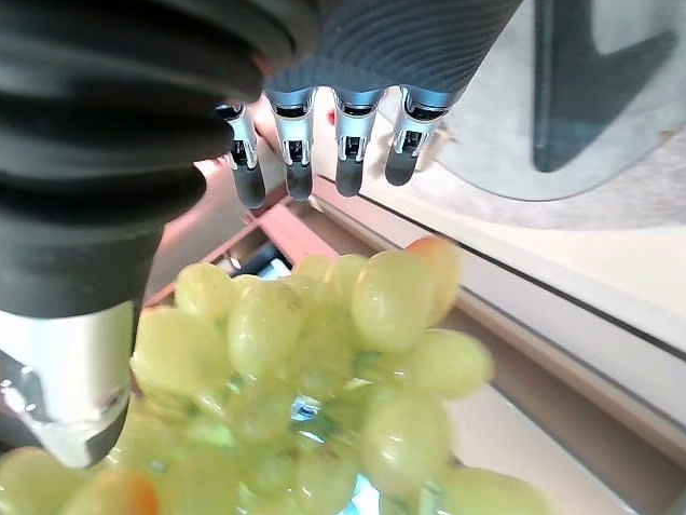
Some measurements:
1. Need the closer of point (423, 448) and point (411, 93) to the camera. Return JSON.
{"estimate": "point (423, 448)"}
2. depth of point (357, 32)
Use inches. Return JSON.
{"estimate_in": 3.2}
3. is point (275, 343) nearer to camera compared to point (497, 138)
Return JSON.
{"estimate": true}
